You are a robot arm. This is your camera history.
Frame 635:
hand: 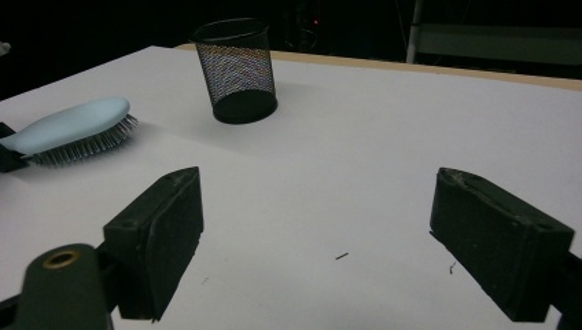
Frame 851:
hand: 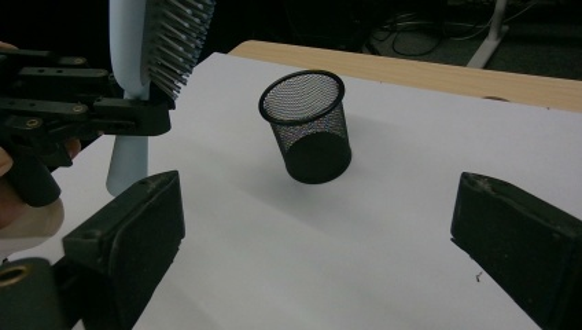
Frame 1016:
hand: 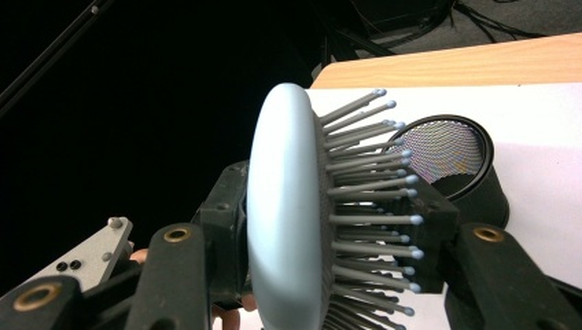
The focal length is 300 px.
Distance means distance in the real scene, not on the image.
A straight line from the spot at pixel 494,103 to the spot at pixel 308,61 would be 133 cm long.
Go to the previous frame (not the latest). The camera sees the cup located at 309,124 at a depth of 28 cm.
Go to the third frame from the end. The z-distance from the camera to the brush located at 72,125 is 31 cm.
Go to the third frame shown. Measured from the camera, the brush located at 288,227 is 7 cm away.
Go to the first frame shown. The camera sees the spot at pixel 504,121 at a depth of 31 cm.
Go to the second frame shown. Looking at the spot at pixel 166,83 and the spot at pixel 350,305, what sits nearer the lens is the spot at pixel 166,83.
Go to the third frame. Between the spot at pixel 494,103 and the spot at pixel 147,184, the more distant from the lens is the spot at pixel 147,184.
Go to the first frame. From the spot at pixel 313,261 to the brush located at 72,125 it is 28 cm.
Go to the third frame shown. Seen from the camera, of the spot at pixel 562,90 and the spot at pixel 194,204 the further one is the spot at pixel 194,204.
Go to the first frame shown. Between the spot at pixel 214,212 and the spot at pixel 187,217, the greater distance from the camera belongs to the spot at pixel 214,212.
